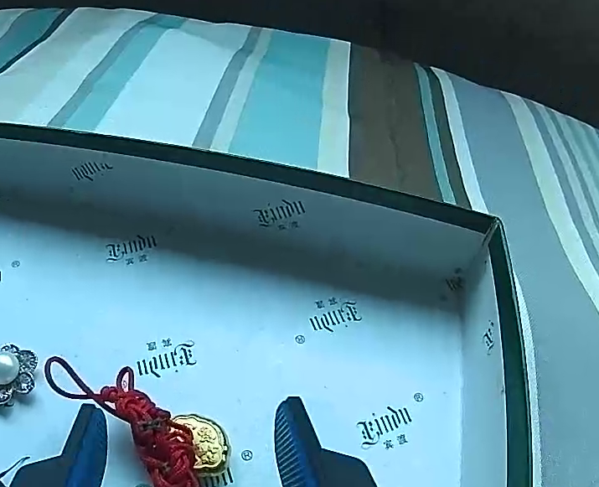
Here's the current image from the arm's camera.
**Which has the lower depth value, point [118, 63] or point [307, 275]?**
Point [307, 275]

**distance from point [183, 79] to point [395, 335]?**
18.3 cm

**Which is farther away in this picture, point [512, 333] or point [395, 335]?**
Point [395, 335]

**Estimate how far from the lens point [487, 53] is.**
57.4 cm

